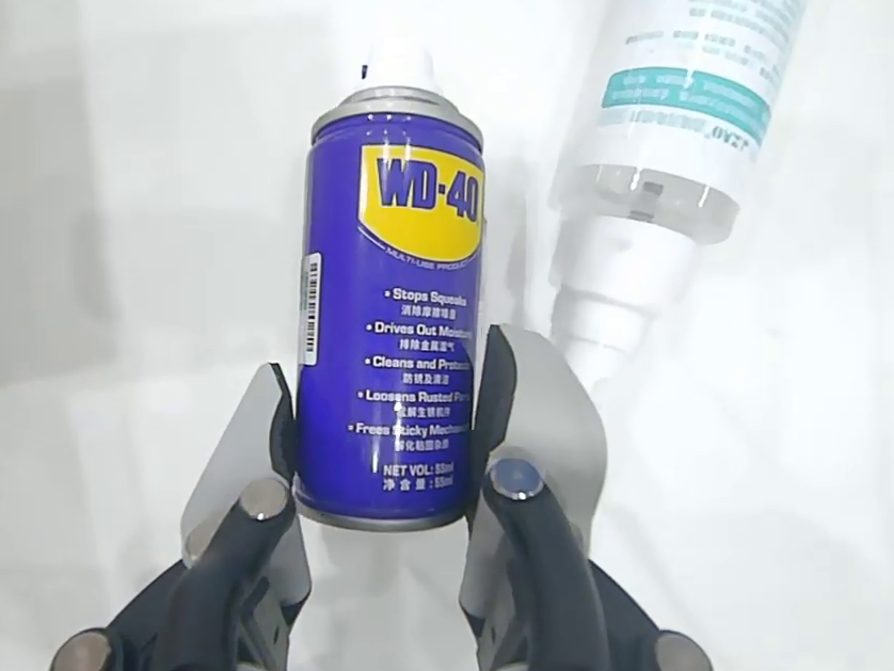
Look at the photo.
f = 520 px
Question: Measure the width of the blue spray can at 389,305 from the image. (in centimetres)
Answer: It measures about 3.9 cm.

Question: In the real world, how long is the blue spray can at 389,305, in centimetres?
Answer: Around 9.0 cm, longest side.

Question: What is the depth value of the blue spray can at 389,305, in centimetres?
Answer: Looks like 10.8 cm.

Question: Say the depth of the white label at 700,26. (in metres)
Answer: Approximately 0.102 m.

